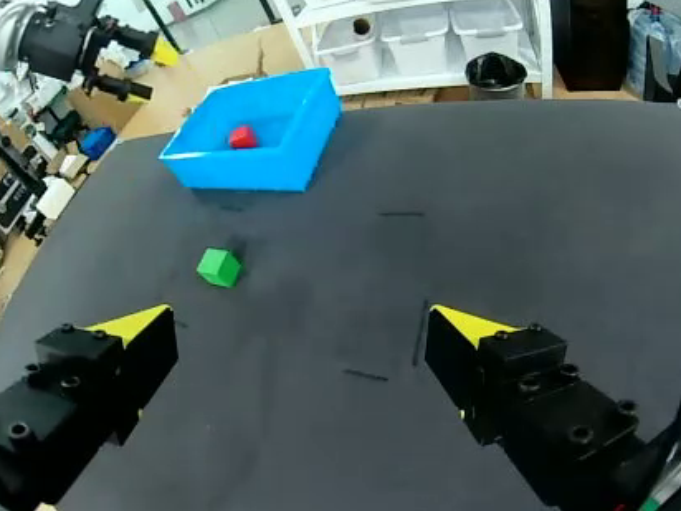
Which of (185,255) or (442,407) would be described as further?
(185,255)

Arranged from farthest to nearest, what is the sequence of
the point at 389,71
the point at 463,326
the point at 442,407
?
the point at 389,71 > the point at 442,407 > the point at 463,326

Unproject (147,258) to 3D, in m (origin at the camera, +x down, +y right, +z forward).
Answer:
(0.014, -0.266, 0.438)

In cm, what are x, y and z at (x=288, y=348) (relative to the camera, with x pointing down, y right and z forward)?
(8.4, -4.5, 30.6)

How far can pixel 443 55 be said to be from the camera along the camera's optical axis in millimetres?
1266

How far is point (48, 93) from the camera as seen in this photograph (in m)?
2.344

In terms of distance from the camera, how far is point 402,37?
1241 mm

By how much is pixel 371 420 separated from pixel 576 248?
219 mm

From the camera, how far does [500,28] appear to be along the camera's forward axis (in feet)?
3.473

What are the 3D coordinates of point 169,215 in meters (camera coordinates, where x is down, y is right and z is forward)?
(-0.052, -0.252, 0.472)

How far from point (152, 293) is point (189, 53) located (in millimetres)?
3929

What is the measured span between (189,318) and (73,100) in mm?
3409

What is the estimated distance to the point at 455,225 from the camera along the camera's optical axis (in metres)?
0.315

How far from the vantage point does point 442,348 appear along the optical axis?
0.104 meters

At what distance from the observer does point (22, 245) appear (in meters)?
2.227

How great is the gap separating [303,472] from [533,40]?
1700 mm

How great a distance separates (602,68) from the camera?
1083 millimetres

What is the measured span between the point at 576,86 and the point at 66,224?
195.1 cm

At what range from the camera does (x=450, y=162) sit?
0.356 meters

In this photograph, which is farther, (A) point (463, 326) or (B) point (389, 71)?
(B) point (389, 71)

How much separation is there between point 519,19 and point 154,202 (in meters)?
1.441

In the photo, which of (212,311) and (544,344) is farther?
(212,311)

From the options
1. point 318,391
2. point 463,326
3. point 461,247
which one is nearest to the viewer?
point 463,326
